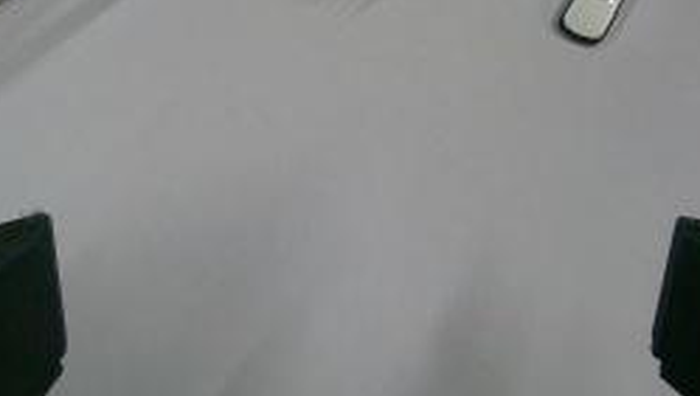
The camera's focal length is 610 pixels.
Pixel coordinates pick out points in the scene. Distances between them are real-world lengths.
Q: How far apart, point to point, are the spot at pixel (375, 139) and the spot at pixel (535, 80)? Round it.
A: 0.07 meters
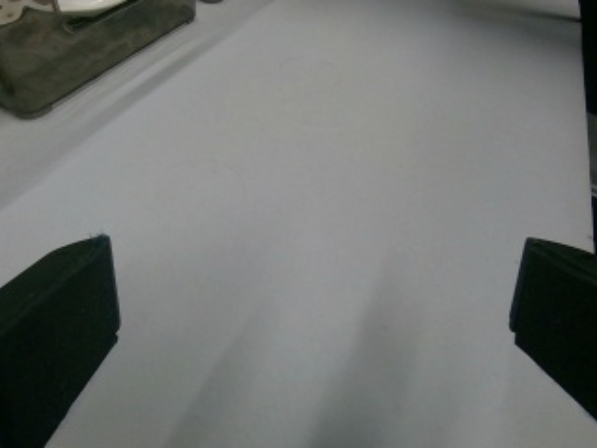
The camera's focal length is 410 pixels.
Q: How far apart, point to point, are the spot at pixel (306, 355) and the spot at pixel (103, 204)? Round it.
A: 0.11 meters
